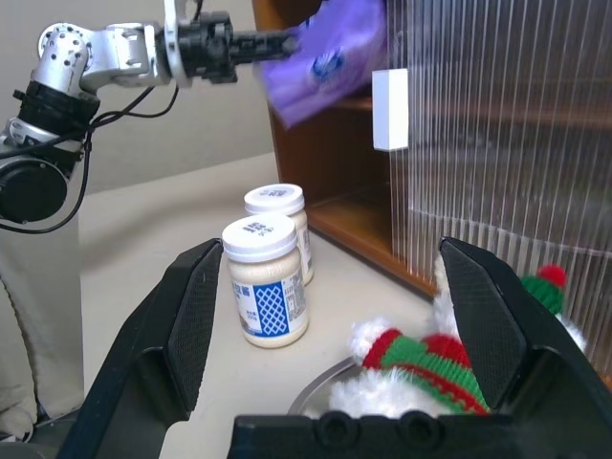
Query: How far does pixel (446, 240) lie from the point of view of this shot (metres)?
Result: Approx. 0.108 m.
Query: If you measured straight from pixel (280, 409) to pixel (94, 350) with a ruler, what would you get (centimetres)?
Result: Approx. 17.8 cm.
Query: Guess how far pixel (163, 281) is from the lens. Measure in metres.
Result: Approx. 0.082 m.
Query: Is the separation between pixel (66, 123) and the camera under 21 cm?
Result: No.
